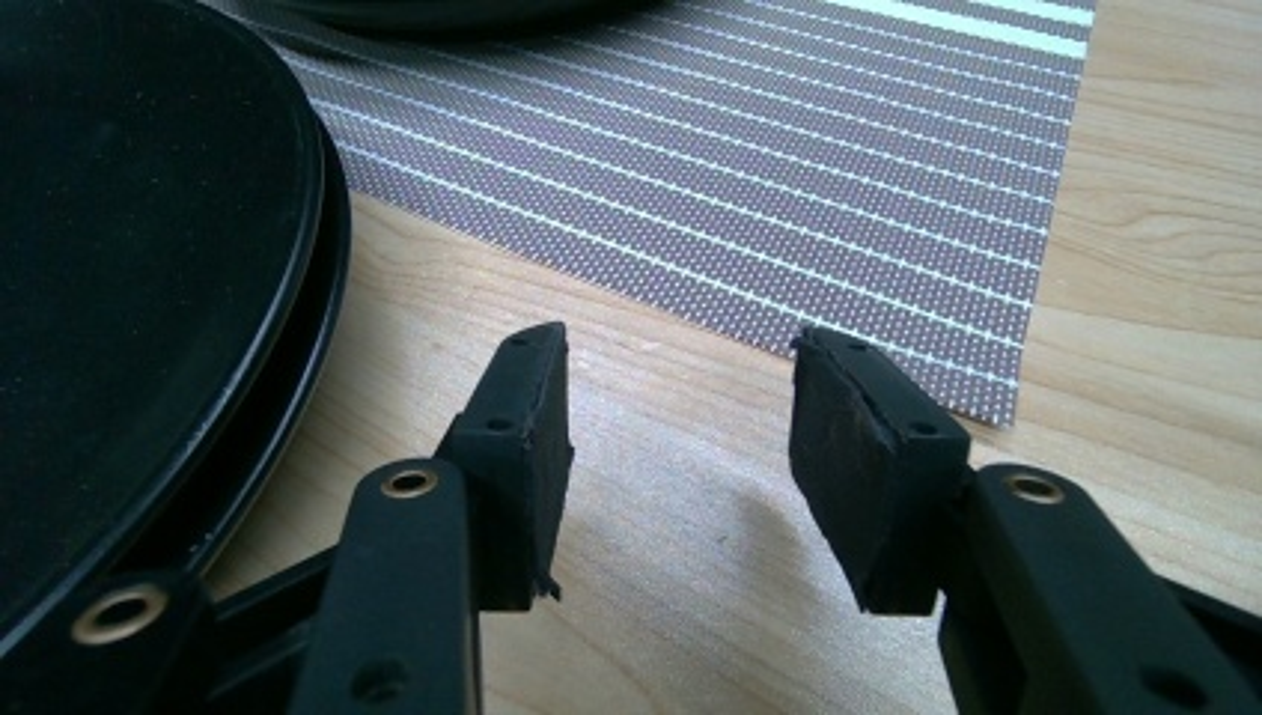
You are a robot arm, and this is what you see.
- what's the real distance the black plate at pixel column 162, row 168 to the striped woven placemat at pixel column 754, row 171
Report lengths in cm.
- 14.0 centimetres
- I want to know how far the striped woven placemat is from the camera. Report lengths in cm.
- 17.1 centimetres
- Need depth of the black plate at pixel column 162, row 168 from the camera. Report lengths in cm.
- 14.2 centimetres
